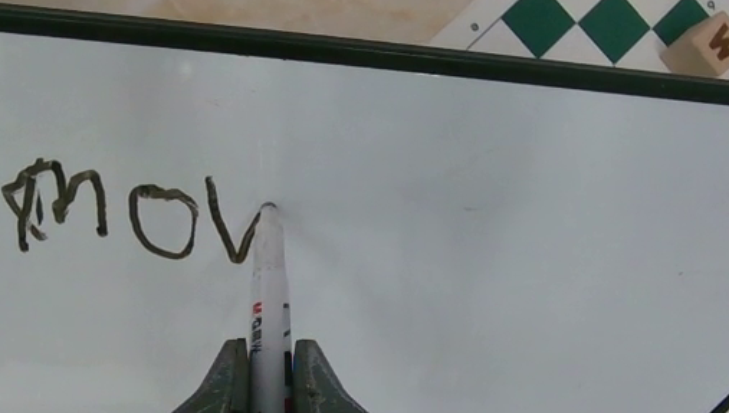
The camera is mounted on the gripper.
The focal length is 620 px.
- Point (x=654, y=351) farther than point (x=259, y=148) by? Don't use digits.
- eight centimetres
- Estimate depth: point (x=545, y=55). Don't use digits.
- forty-three centimetres
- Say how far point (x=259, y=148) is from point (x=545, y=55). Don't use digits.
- thirty-one centimetres
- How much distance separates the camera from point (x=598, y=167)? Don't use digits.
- eighteen centimetres
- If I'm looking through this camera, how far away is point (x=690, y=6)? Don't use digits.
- forty-six centimetres
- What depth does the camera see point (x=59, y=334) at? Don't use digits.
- twenty-one centimetres
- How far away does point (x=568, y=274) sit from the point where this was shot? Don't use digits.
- twenty-one centimetres
